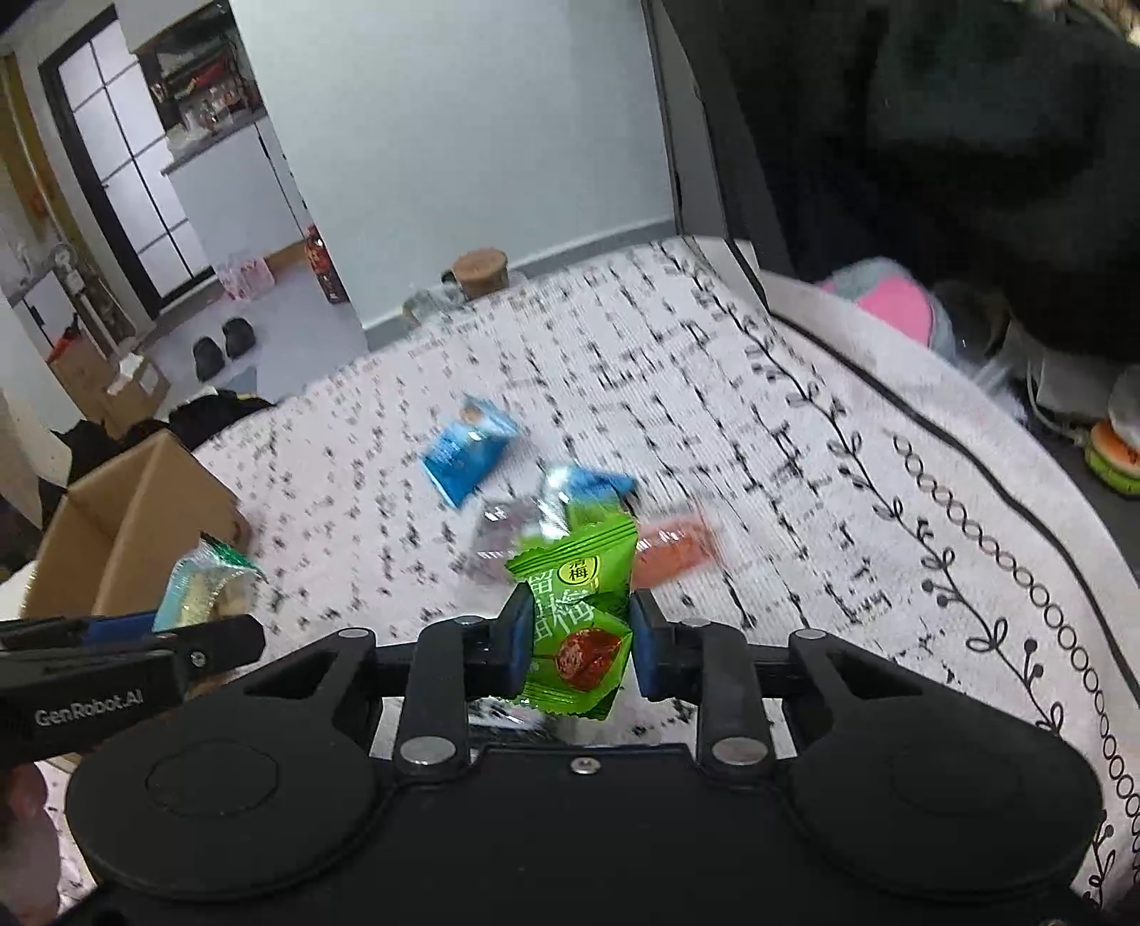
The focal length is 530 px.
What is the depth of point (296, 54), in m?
0.794
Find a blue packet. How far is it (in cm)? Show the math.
Location: (469, 448)
Endpoints: (438, 490), (497, 408)
Size in pixels = √((497 − 438)² + (490 − 408)²) = 101 px
Physical size ≈ 5.7 cm
Depth = focal length × physical size ÷ size in pixels = 530 × 5.7 ÷ 101 = 29.9 cm
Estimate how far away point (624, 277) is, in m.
0.392
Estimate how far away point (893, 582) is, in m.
0.195
